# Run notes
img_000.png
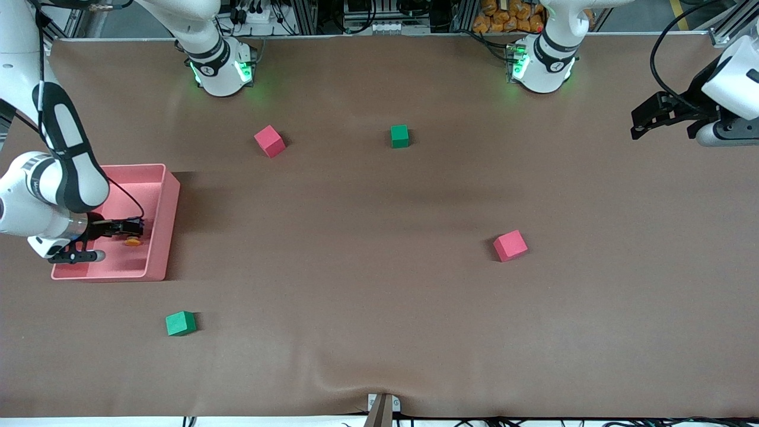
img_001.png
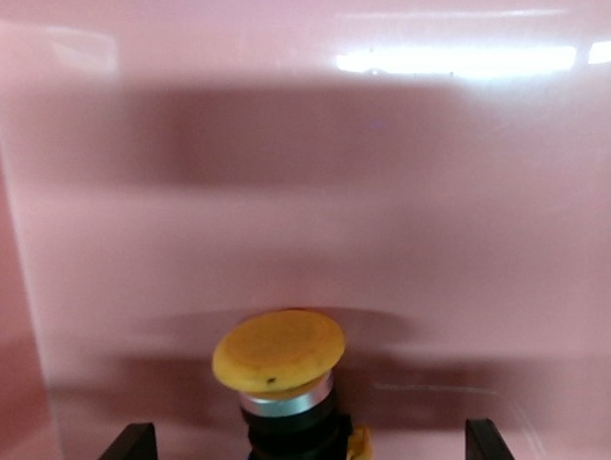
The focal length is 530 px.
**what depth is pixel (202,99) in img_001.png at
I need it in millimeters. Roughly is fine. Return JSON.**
{"value_mm": 160}

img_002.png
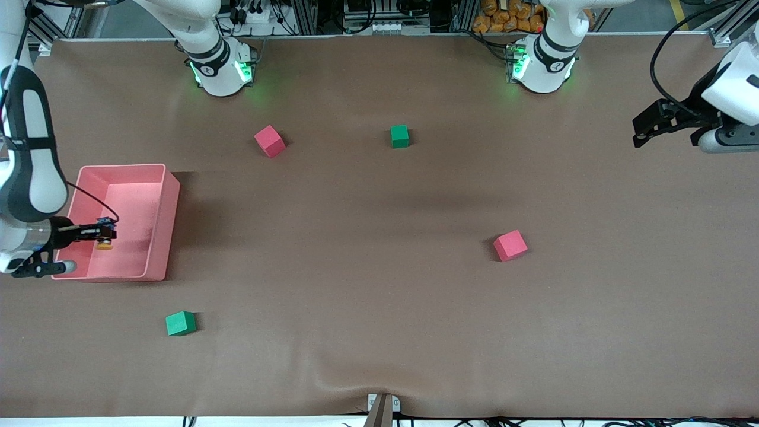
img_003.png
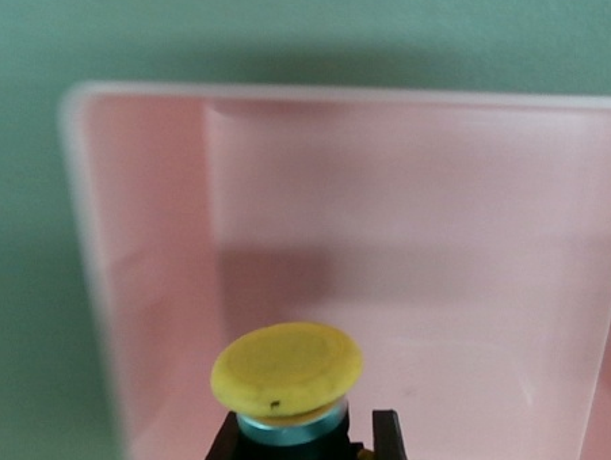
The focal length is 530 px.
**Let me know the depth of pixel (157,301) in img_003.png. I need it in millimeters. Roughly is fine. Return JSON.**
{"value_mm": 242}

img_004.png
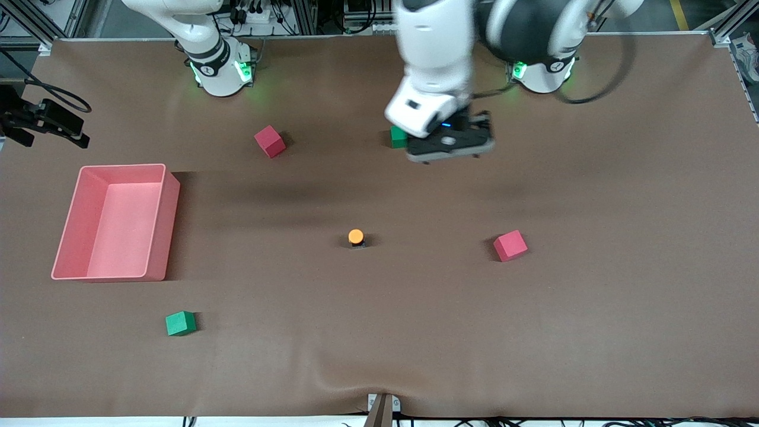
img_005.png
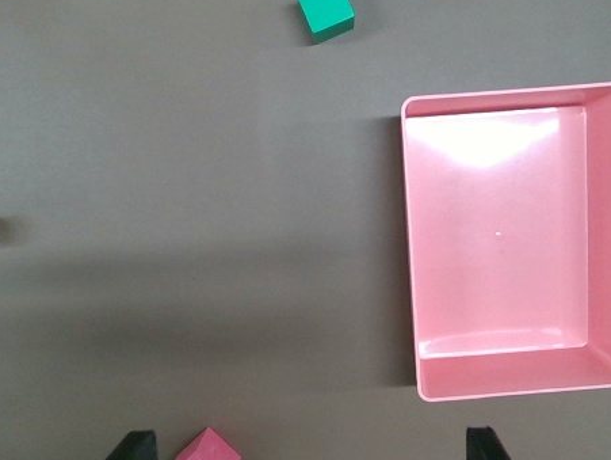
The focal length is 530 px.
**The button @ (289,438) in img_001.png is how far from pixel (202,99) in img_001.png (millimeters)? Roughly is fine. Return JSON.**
{"value_mm": 105}

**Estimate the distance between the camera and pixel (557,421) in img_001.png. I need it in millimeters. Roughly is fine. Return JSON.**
{"value_mm": 170}

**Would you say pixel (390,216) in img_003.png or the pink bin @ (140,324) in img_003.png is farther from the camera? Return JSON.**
{"value": "pixel (390,216) in img_003.png"}

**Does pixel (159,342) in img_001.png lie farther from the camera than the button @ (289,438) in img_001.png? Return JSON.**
{"value": true}

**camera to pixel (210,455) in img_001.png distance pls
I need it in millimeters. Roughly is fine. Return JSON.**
{"value_mm": 195}

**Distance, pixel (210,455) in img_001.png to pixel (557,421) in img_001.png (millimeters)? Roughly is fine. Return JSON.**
{"value_mm": 125}

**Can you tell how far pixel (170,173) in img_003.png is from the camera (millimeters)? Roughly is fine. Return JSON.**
{"value_mm": 244}

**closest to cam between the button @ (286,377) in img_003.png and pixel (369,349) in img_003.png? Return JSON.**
{"value": "button @ (286,377) in img_003.png"}

